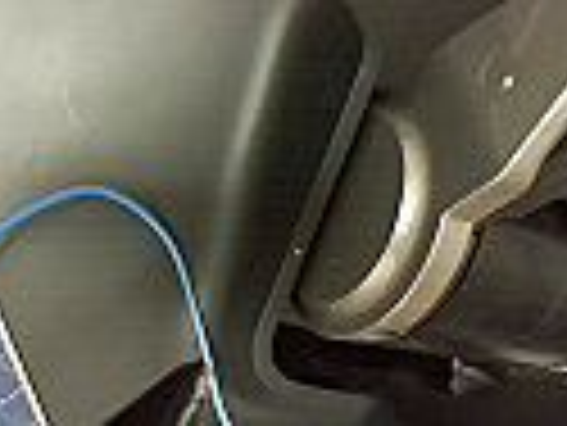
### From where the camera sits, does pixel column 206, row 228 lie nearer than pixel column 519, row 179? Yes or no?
no

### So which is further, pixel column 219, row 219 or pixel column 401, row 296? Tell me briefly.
Pixel column 219, row 219, by depth.

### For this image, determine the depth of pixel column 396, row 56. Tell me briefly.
It's 28.3 cm away.

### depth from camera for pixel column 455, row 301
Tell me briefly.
The depth is 16.9 cm.

